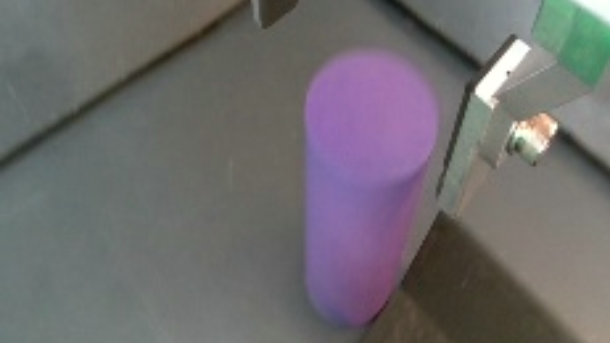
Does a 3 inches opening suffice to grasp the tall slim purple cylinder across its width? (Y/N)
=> Y
